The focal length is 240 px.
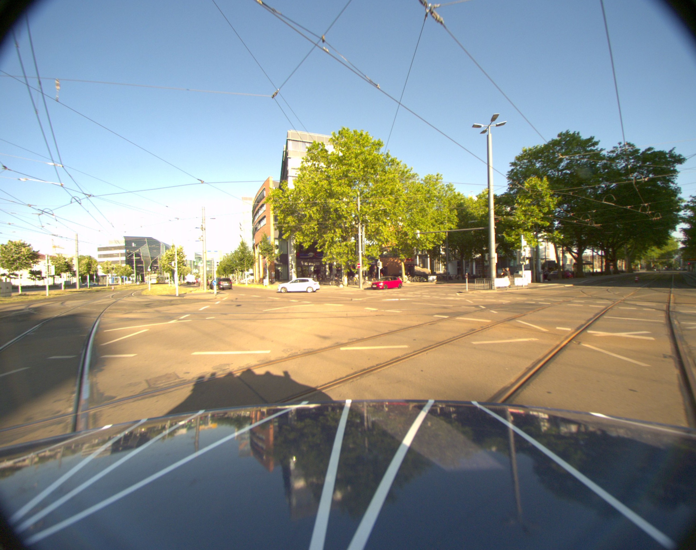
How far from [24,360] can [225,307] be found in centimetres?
806

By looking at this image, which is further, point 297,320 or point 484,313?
point 484,313

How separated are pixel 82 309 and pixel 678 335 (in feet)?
82.5

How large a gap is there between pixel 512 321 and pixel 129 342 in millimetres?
11659

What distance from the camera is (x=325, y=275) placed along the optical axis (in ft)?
187

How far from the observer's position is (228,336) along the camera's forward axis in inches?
274

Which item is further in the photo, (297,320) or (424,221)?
(424,221)

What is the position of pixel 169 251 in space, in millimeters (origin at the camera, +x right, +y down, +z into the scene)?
(-25496, -3675, 34640)

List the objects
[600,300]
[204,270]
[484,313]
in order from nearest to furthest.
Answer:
[484,313]
[600,300]
[204,270]

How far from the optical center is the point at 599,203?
3447cm

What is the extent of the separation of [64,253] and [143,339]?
47.6m

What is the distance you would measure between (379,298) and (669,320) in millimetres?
12285

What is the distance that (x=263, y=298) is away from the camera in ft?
59.7

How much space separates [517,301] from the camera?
13746mm

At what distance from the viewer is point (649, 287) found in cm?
2209

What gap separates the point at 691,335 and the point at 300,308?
40.5 feet

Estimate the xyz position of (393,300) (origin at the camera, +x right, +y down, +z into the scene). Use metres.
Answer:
(2.86, 1.45, 15.70)

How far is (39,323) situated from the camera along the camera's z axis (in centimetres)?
999

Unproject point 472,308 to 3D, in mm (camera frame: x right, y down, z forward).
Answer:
(5785, 1456, 11476)

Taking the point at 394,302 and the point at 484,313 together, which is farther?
the point at 394,302

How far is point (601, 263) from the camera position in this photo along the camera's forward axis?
59815mm

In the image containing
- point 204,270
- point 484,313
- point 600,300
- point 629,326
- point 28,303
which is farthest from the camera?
point 204,270

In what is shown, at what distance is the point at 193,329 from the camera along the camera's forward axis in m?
8.09
